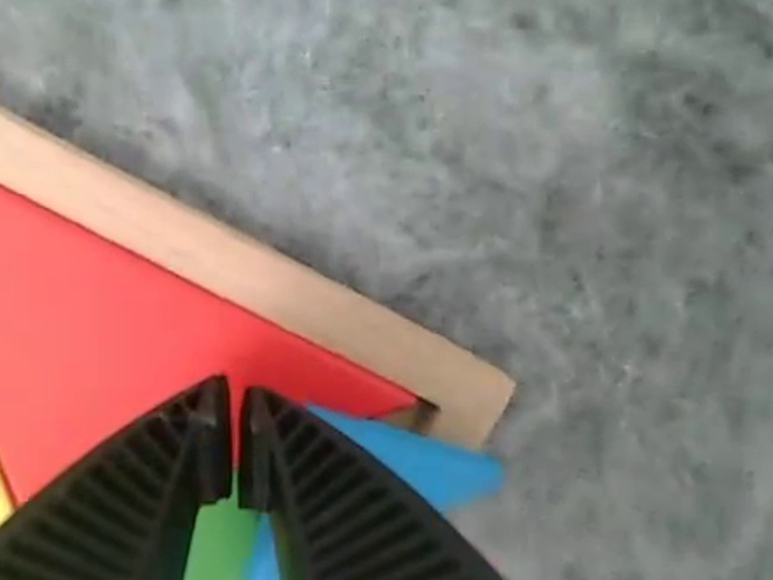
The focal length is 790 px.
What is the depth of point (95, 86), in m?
0.13
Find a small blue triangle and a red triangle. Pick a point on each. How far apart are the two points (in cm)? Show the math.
Small blue triangle: at (447, 474), depth ≈ 12.7 cm
Red triangle: at (72, 331), depth ≈ 12.9 cm
Offset across the image ≈ 6.5 cm
Depth offset = 12.9 - 12.7 = 0.2 cm
Total distance = √(offset across the image² + depth offset²) = √(6.5² + 0.2²) = 6.5 cm
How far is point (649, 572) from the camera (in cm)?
15.2
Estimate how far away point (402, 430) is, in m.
0.13
